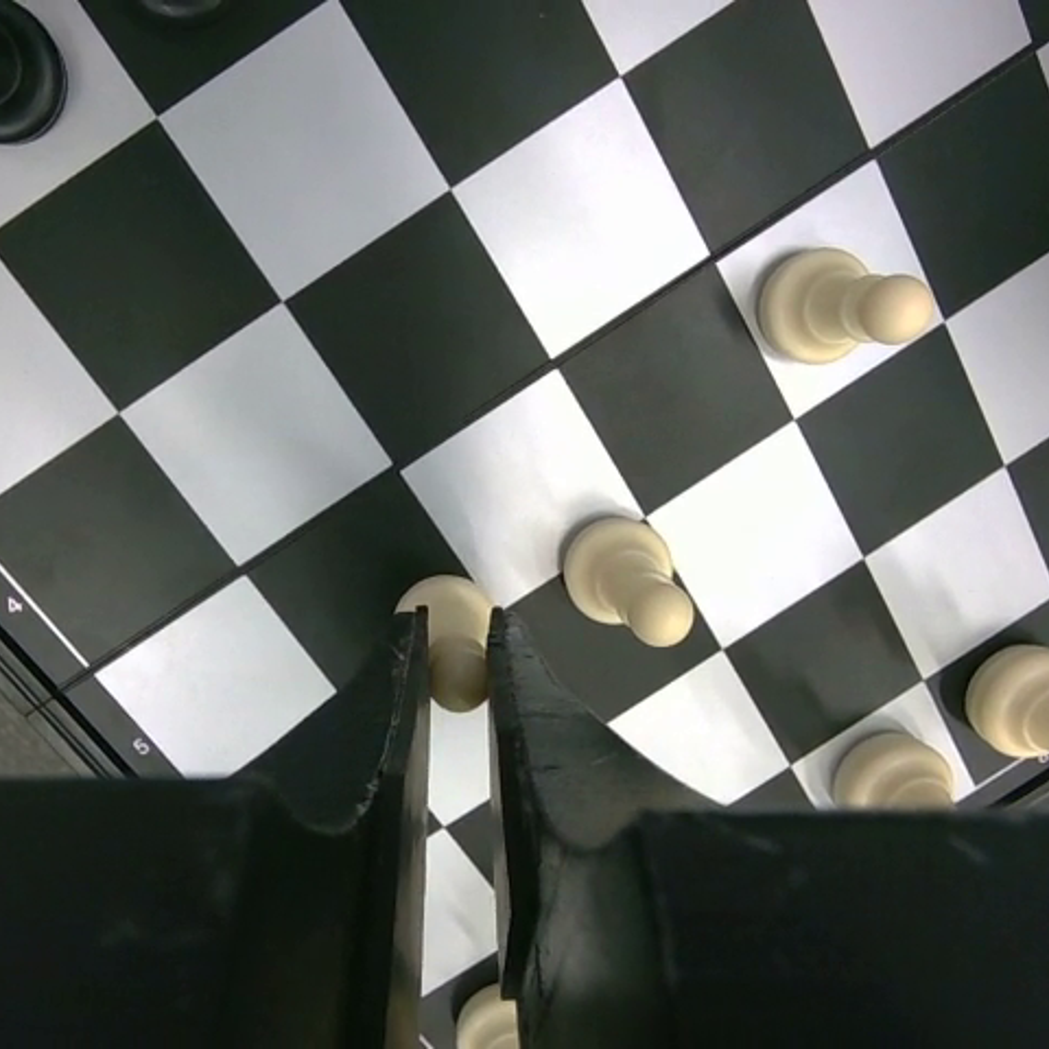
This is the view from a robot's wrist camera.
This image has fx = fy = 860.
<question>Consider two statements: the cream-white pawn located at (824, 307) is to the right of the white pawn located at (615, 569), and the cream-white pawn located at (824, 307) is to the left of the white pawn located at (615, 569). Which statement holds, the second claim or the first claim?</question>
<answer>the first claim</answer>
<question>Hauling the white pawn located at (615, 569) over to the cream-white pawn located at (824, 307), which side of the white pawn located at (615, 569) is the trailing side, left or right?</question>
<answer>left</answer>
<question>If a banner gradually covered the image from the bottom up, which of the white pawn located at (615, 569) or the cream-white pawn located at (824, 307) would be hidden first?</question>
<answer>the white pawn</answer>
